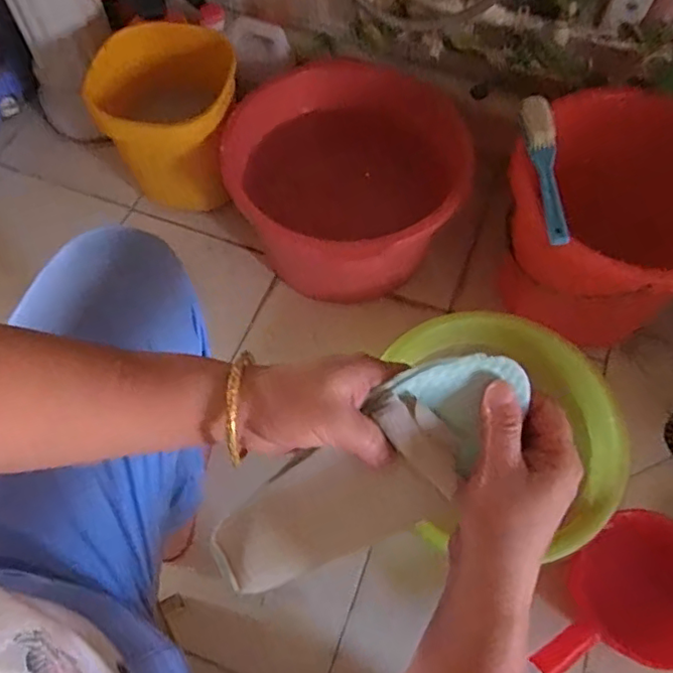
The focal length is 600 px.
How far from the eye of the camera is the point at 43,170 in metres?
1.177

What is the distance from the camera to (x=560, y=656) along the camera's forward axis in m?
0.668

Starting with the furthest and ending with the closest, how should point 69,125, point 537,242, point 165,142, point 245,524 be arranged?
point 69,125 → point 165,142 → point 537,242 → point 245,524

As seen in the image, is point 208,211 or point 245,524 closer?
point 245,524

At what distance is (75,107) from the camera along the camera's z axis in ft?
3.711

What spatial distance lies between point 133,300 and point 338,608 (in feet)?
1.688

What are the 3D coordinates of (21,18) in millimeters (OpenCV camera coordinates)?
(-538, -543, 1019)

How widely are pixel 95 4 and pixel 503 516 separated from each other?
1064mm

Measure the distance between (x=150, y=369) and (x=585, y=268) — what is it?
1.905ft

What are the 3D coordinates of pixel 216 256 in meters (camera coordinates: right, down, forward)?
(-0.217, -0.145, 1.076)

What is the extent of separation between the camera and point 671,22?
0.778m

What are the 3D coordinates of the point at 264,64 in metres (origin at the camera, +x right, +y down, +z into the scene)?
(-0.116, -0.438, 0.961)

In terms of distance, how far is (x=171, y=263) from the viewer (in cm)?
53.2

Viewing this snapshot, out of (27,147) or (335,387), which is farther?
(27,147)

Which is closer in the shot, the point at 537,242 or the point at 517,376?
the point at 517,376

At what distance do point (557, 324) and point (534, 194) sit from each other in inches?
9.86

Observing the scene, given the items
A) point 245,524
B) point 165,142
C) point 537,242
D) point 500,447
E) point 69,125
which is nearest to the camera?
point 500,447

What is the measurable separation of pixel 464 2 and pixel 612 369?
59.9cm

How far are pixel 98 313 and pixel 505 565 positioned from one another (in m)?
0.384

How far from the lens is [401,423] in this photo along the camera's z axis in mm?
346

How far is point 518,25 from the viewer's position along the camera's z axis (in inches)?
33.21

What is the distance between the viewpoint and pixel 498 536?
31.5 centimetres

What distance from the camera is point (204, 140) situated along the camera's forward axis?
2.995ft
